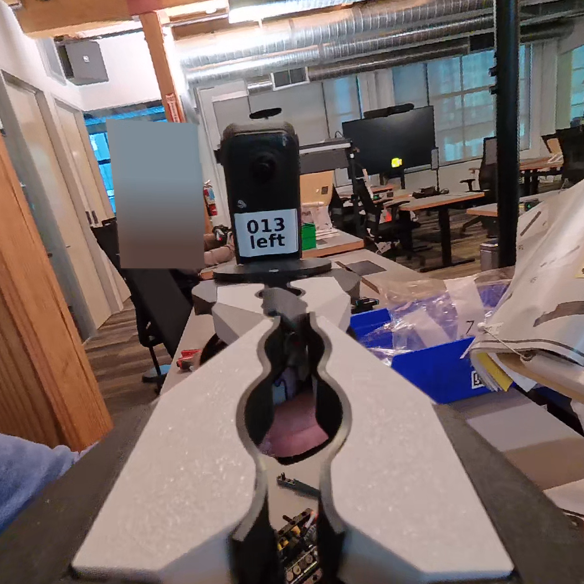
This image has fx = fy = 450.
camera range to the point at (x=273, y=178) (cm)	28
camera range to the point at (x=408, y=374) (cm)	61
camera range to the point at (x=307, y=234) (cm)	210
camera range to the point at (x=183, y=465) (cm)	8
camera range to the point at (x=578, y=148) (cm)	505
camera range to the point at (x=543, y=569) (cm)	6
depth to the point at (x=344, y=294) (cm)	21
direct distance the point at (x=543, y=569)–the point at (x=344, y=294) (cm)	16
